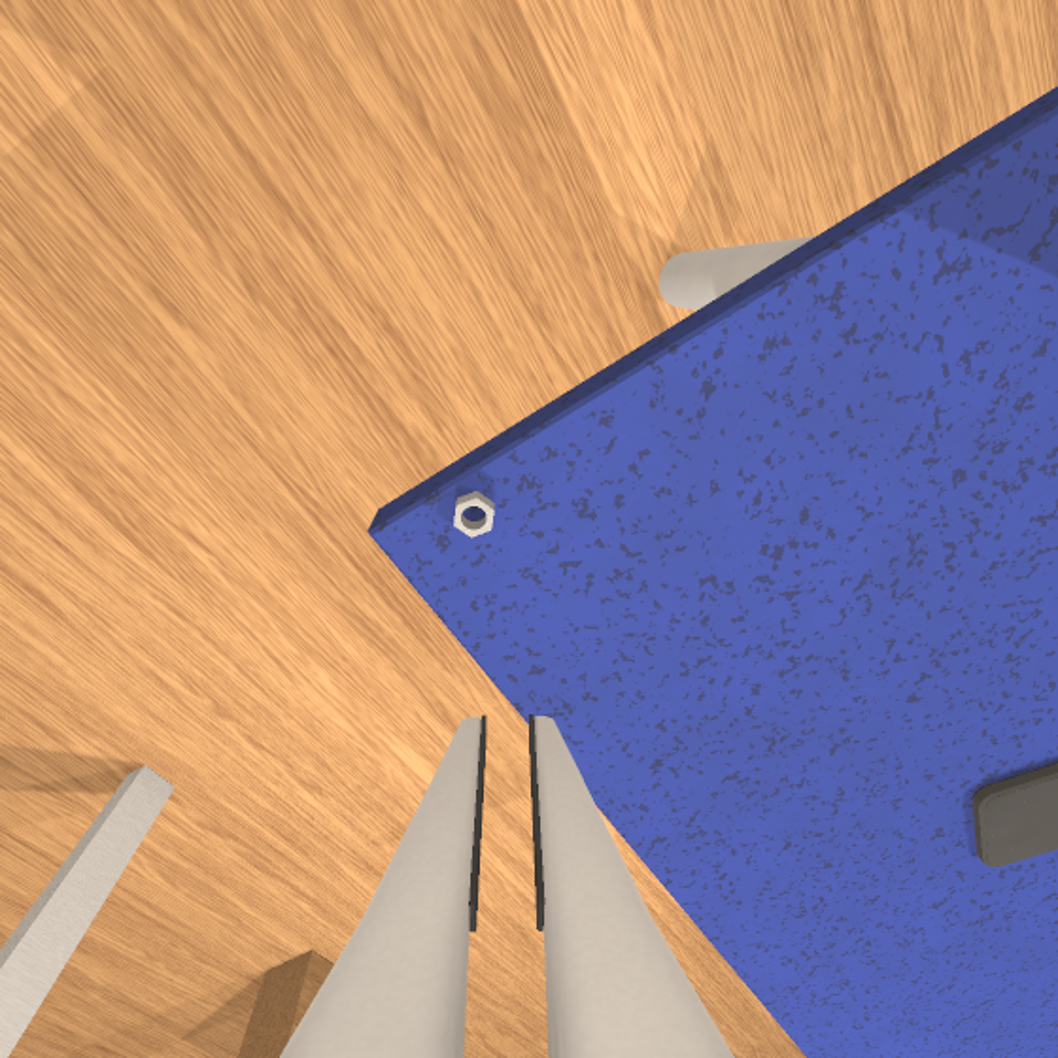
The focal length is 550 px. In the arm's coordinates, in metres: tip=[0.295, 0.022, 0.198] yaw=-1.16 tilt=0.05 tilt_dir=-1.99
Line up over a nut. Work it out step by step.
Nut: at (465, 522)
Going straight down, the gripper lands at: (497, 459)
Error right in the image ≈ -0.015 m
Error up in the image ≈ -0.026 m
Image right, in the arm's axes = (cos(yaw), sin(yaw)) = (cos(-1.16), sin(-1.16)) = (0.399, -0.917)
Image up, in the arm's axes = (-sin(yaw), cos(yaw)) = (0.917, 0.399)
Move = error right × image right + error up × image up = -0.015 × (0.399, -0.917) + (-0.026) × (0.917, 0.399) = (-0.030, 0.003) m
Target = tip + move = (0.295, 0.022) + (-0.030, 0.003) = (0.265, 0.025) m
Distance to move = √((-0.030)² + 0.003²) = 0.030 m
Lined up to begin with (within 0.02 m)? 0.030 ≥ 0.02, so no
